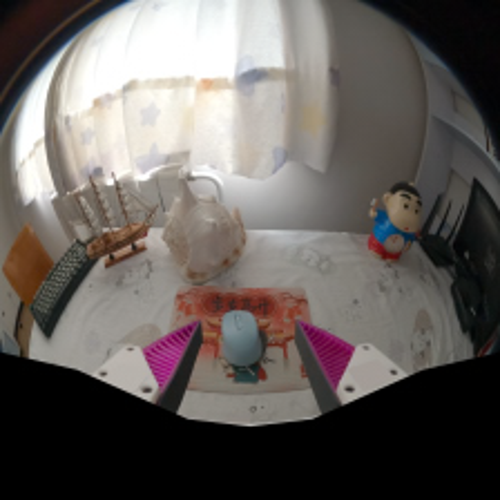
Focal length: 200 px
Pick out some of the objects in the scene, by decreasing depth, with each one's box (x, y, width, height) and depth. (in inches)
wooden model ship: [74, 174, 84, 94], 14.8 in
cartoon boy figurine: [368, 183, 54, 78], 14.7 in
red mouse pad: [170, 286, 140, 107], 14.0 in
large seashell: [163, 174, 83, 109], 13.8 in
light blue computer mouse: [221, 310, 42, 56], 10.5 in

